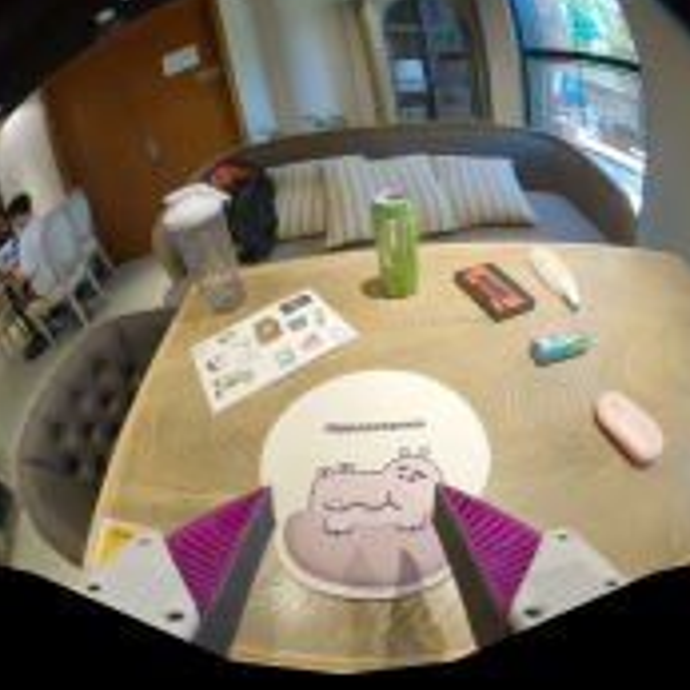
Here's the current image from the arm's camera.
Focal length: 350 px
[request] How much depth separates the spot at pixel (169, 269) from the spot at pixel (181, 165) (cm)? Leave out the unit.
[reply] 133.4
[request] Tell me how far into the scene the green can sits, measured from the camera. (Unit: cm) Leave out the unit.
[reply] 45.0
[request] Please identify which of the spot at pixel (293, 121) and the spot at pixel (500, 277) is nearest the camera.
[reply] spot at pixel (500, 277)
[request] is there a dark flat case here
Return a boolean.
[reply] true
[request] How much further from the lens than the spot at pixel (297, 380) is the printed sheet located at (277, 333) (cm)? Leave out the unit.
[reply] 7.5
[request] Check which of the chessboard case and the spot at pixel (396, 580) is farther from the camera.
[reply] not visible
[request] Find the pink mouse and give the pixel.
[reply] (632, 424)
